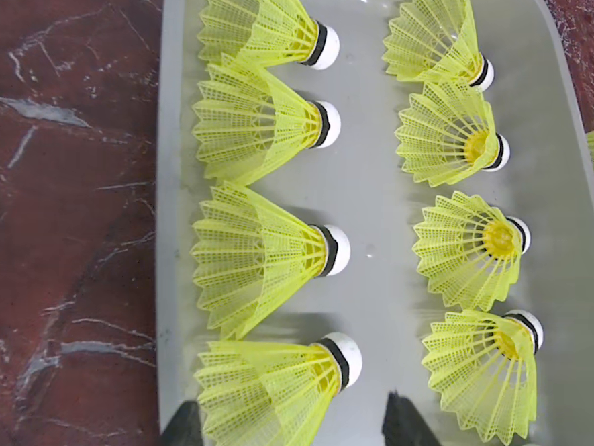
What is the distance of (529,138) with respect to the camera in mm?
307

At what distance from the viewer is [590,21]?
416mm

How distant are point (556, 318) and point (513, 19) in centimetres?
18.8

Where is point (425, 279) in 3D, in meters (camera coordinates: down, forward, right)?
(0.031, 0.290, 0.081)

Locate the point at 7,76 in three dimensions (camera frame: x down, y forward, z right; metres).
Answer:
(-0.067, 0.210, -0.140)

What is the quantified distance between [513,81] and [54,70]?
293mm

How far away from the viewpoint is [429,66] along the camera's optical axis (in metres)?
0.28

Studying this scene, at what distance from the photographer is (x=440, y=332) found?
278mm

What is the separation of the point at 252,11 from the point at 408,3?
0.14m

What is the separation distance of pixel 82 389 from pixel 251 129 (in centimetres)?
13.2

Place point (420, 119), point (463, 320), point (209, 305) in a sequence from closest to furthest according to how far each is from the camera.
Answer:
point (209, 305) < point (463, 320) < point (420, 119)

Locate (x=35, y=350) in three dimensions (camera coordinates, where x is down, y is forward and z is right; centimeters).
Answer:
(5.1, 20.5, -11.4)

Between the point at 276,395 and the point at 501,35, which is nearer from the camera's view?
the point at 276,395

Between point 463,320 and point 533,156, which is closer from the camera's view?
point 463,320

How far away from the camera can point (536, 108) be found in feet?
0.99

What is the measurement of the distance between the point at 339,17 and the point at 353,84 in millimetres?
45

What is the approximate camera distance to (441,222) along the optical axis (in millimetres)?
291

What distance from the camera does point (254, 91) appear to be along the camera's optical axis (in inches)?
7.96

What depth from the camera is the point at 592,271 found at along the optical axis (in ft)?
0.92

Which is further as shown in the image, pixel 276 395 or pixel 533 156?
pixel 533 156

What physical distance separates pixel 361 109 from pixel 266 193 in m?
0.09

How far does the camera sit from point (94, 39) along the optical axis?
8.98 inches

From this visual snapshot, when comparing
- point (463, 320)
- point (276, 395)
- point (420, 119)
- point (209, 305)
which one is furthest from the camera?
point (420, 119)
